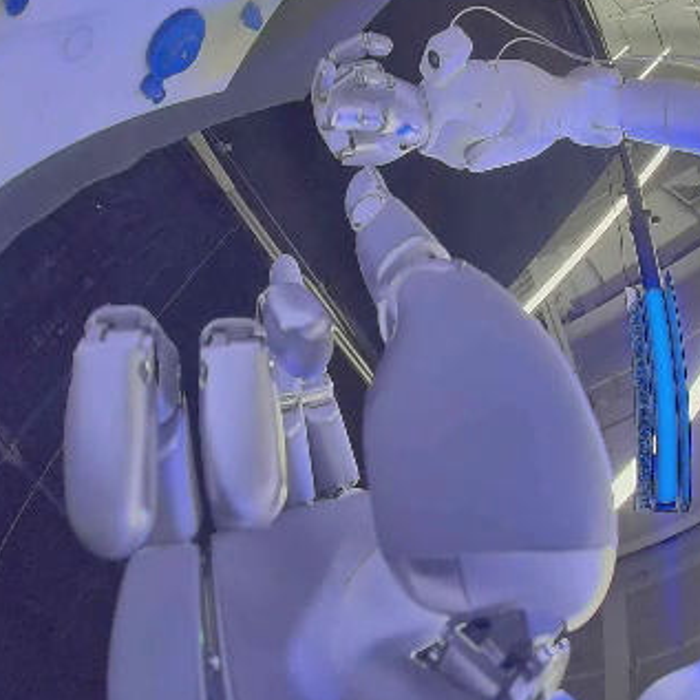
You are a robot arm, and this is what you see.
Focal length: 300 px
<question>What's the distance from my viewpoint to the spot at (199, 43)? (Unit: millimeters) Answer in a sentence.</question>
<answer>I'd say 196 mm.</answer>
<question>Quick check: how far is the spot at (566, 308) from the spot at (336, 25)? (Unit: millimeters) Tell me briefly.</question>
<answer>Close to 3215 mm.</answer>
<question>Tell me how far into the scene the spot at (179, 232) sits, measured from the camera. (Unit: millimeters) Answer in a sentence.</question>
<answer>I'd estimate 746 mm.</answer>
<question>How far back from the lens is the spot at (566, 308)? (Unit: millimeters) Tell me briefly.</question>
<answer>2643 mm, roughly.</answer>
